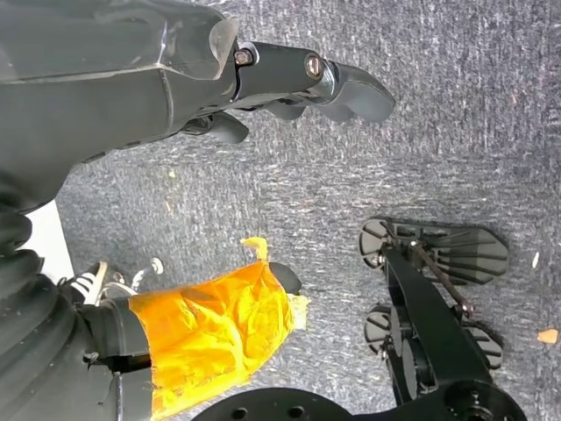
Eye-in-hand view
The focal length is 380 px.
Taking 60 inches as the threshold, is the surface at [451, 206] beyond it from the camera? Write 1 for yes and 0 for no.
Answer:
0
Taking 90 inches as the threshold, is the surface at [157, 247] beyond it from the camera? Write 1 for yes and 0 for no.
Answer:
0
Taking 14 inches as the threshold, is the surface at [348, 235] beyond it from the camera? Write 1 for yes and 0 for no.
Answer:
1
Taking 10 inches as the threshold, is the surface at [449, 242] beyond it from the camera? Write 1 for yes and 0 for no.
Answer:
1
Taking 9.2 inches as the threshold, is the surface at [551, 385] beyond it from the camera? Write 1 for yes and 0 for no.
Answer:
1
Taking 50 inches as the threshold, is the surface at [364, 267] beyond it from the camera? Write 1 for yes and 0 for no.
Answer:
0
distance camera the surface at [293, 372]
Answer in a sentence.
Answer:
It's about 34 inches away.
Based on this photo, what's the distance between the surface at [451, 206] and the surface at [449, 242]? Tell me briefly.
Answer:
Around 2 inches.
